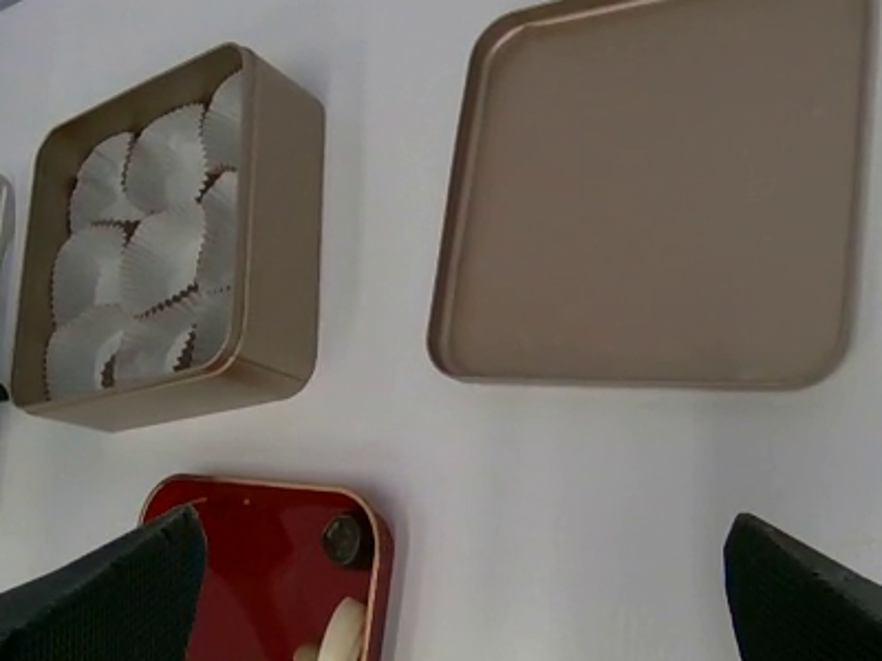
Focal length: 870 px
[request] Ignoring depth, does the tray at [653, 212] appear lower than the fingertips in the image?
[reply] No.
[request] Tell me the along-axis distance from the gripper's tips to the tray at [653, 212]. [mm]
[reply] Roughly 234 millimetres.
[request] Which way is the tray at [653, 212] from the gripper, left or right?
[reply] Looks like right.
